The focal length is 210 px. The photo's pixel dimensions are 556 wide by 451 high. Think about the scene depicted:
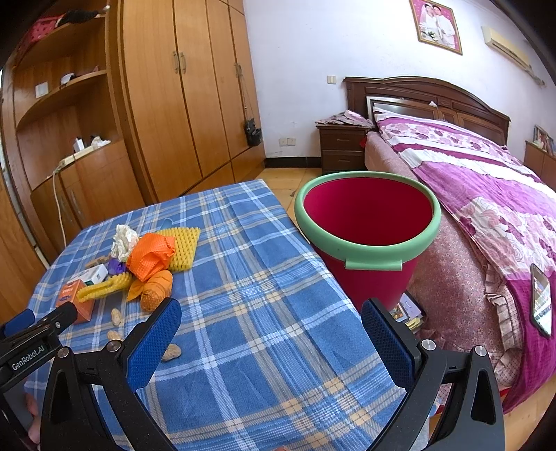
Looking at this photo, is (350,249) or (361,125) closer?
(350,249)

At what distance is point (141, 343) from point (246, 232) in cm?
27.3

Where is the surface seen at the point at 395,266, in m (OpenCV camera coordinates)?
(0.153, 0.037, 0.238)

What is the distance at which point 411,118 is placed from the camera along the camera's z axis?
137.4 centimetres

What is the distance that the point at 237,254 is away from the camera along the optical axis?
0.293 meters

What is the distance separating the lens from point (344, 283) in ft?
0.999

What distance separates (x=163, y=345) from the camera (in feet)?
0.275

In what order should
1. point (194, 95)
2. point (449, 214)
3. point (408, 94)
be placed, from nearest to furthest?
point (449, 214)
point (194, 95)
point (408, 94)

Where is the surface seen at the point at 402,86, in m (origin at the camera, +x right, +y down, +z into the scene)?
(1.227, -1.429, 1.375)

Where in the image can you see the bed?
(486,180)

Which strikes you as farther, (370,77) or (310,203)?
(370,77)

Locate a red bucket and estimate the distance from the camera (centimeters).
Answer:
[368, 222], 45.2 centimeters

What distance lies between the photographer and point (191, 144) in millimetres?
1106

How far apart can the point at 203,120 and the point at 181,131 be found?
0.754 ft

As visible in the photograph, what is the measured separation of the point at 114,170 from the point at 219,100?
93.9cm

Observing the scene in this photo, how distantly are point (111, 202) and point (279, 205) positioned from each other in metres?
0.804

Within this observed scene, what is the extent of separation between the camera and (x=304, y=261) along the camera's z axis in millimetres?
263

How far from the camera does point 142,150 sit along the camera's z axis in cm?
77.8

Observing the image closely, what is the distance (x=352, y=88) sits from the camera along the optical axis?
1.583 metres
